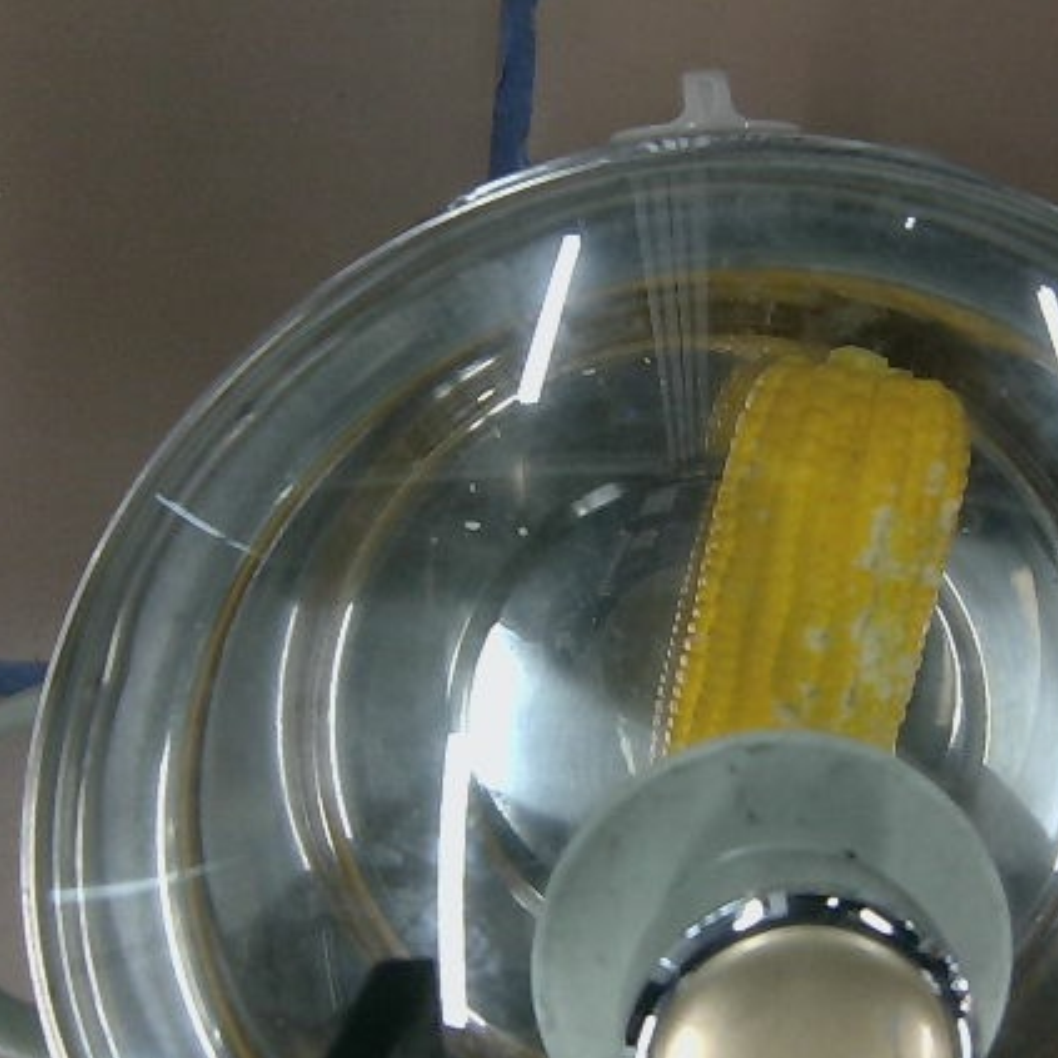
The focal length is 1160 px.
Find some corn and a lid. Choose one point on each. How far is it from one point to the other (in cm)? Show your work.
Corn: at (836, 501), depth ~ 23.1 cm
Lid: at (366, 651), depth ~ 26.7 cm
Difference in the image plane ~ 10.9 cm
Depth difference = 26.7 - 23.1 = 3.6 cm
Straight-line distance = sqrt(difference in the image plane**2 + depth difference**2) = sqrt(10.9**2 + 3.6**2) = 11.5 cm
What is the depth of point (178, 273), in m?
0.31
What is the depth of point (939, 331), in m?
0.22
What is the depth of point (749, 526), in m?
0.24
